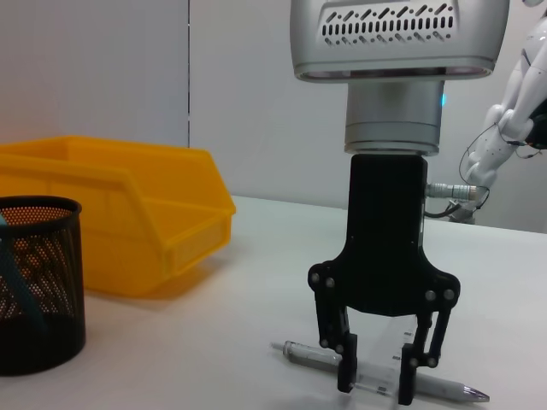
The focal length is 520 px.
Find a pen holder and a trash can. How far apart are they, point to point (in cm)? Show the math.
Pen holder: pixel (38, 291), depth ≈ 34.7 cm
Trash can: pixel (43, 325), depth ≈ 35.3 cm
Offset across the image ≈ 2.3 cm
Depth offset = 35.3 - 34.7 = 0.6 cm
Distance = √(offset across the image² + depth offset²) = √(2.3² + 0.6²) = 2.4 cm
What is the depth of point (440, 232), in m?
0.715
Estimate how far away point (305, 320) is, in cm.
44.7
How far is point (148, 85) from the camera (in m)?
0.760
